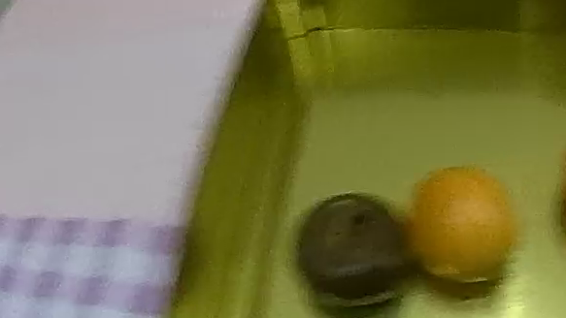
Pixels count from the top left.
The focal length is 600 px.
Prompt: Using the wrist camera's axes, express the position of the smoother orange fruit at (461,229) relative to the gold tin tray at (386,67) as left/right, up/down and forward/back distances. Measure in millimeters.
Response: 19 mm to the right, 74 mm down, 77 mm back

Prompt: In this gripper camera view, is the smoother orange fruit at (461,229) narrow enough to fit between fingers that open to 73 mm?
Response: yes

